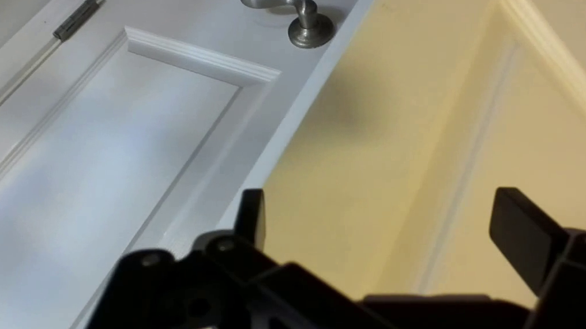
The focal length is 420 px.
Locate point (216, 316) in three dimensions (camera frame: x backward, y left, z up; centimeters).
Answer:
(-11.7, 2.1, -4.2)

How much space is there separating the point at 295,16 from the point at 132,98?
27.6 cm

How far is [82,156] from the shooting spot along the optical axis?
58.8cm

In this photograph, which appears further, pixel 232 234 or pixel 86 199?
pixel 86 199

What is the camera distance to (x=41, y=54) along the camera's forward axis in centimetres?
70.3

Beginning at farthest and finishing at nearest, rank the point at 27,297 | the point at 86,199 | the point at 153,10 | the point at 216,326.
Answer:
the point at 153,10, the point at 86,199, the point at 27,297, the point at 216,326

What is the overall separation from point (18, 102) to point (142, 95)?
202 mm

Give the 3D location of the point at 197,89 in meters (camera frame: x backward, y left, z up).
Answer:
(-0.621, 0.139, 0.110)

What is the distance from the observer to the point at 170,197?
527 millimetres

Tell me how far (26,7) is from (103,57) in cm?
22.4

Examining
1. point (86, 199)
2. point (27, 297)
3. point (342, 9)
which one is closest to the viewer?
point (27, 297)

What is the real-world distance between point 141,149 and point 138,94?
0.344ft

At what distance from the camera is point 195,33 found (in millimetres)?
680

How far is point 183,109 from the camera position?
0.606 m

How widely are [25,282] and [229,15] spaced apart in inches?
18.66

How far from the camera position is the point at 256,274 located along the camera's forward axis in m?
0.100

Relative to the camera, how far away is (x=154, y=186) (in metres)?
0.541

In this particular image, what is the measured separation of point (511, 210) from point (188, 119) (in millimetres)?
506

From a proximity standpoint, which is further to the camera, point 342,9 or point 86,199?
point 342,9

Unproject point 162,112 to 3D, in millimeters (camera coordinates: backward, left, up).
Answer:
(-608, 186, 75)

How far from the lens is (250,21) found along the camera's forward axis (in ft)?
2.209

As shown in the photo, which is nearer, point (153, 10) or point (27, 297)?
point (27, 297)

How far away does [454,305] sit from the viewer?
9.5cm
